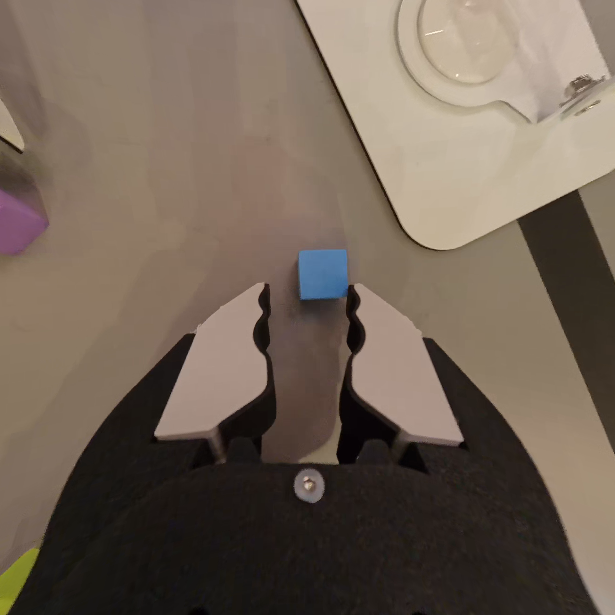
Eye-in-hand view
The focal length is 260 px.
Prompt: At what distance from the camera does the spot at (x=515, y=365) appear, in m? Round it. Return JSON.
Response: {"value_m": 0.17}

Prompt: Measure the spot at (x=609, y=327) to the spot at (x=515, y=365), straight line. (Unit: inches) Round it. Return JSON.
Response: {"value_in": 3}

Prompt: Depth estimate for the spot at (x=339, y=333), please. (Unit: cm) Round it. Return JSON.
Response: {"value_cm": 16}

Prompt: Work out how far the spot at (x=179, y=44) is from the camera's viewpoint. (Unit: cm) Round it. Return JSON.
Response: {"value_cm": 15}

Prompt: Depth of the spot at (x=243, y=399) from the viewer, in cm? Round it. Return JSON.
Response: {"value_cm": 7}

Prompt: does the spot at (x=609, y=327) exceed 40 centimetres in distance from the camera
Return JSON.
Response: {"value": false}

